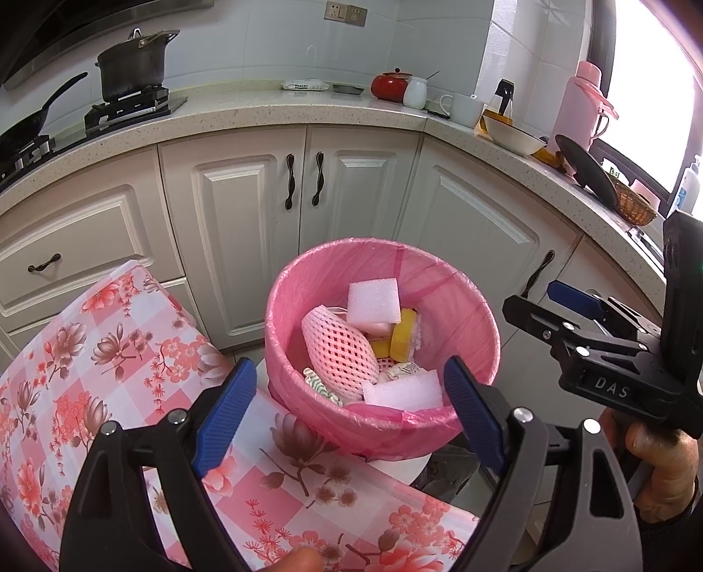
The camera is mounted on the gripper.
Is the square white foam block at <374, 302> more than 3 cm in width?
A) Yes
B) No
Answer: A
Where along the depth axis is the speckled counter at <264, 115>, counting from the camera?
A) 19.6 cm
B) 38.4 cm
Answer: B
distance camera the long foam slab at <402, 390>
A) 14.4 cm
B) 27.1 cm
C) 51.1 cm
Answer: B
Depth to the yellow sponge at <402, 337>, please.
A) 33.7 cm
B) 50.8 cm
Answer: A
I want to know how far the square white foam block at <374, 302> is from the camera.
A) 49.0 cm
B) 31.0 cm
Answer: B
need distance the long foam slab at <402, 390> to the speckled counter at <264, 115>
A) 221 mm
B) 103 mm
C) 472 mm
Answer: C
